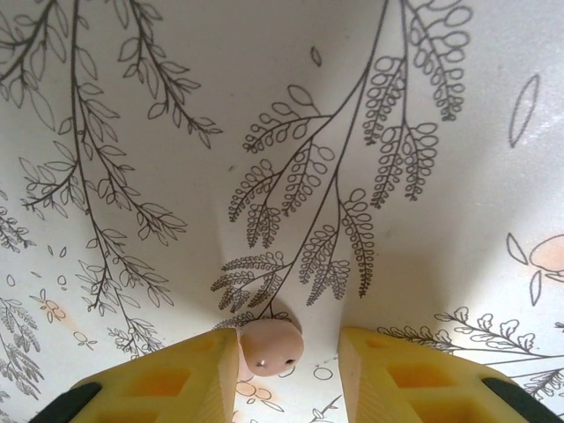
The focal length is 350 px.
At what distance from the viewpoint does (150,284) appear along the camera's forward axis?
0.098 metres

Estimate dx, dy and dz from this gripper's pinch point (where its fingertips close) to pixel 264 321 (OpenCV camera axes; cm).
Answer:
(-0.7, -0.6, 0.0)

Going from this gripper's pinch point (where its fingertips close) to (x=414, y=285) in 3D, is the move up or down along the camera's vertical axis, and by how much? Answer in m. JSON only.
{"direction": "up", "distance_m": 0.019}

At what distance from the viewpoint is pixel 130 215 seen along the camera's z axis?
8.5cm

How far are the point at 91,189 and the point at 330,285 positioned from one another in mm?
62

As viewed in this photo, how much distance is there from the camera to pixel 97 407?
0.056 meters

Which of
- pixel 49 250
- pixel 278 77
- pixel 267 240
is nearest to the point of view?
pixel 278 77

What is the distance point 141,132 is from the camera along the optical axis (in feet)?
0.233

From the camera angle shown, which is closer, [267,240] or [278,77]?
[278,77]

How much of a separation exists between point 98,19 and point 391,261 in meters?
0.073

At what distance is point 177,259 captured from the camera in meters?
0.090

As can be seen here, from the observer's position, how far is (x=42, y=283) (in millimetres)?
112

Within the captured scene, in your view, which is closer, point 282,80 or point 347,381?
point 282,80

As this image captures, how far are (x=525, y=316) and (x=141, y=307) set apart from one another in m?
0.102

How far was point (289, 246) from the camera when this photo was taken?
0.256 feet

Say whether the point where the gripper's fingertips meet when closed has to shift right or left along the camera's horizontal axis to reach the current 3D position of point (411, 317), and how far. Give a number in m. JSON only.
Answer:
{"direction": "right", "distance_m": 0.029}

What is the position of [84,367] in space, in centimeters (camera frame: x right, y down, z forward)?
(-8.3, 6.5, 14.1)

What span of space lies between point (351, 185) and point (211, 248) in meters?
0.038

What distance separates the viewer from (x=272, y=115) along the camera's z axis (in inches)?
2.45

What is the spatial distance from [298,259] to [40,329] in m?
0.114

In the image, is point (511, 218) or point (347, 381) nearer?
point (511, 218)

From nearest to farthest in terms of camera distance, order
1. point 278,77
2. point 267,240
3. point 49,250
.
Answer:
point 278,77 → point 267,240 → point 49,250

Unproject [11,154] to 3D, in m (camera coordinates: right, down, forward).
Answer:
(-0.067, -0.014, 0.083)

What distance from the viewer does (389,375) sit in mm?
66

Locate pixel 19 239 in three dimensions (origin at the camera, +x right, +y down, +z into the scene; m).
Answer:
(-0.079, 0.008, 0.102)

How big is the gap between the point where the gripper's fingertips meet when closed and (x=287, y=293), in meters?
0.016
